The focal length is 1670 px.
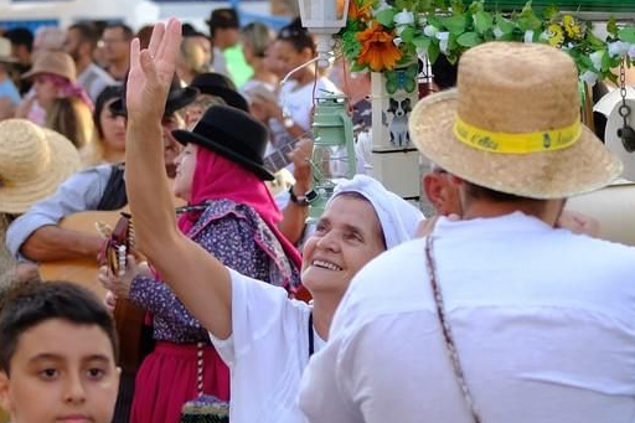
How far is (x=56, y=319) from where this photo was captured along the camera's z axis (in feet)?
11.3

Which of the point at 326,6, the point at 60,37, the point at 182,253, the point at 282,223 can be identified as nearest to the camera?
the point at 182,253

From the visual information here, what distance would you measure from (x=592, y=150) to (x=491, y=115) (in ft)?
0.75

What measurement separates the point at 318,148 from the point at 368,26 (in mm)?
531

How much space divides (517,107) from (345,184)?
3.75ft

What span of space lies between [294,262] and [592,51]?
181 cm

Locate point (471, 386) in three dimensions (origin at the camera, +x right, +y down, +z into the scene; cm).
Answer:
(27, 31, 296)

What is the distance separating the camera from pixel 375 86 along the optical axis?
5.66 metres

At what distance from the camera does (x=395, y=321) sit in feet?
9.90

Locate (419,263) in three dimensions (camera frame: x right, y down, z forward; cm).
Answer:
(19, 10, 304)

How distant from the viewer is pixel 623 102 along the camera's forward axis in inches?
207

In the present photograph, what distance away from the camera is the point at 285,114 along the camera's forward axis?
10.4 meters

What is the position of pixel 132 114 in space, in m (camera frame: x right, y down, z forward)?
(-0.44, -0.23, 3.92)

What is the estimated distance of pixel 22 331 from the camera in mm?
3454

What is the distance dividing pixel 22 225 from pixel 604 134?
3.02m

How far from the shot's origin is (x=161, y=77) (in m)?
3.87

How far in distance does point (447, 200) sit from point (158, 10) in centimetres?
2067

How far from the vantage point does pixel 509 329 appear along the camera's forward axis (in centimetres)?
296

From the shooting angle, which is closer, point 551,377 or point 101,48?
point 551,377

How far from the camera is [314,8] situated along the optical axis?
5675 millimetres

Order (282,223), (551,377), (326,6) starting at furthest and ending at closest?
1. (282,223)
2. (326,6)
3. (551,377)

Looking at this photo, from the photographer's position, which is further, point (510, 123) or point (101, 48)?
point (101, 48)

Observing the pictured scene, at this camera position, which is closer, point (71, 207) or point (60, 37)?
point (71, 207)
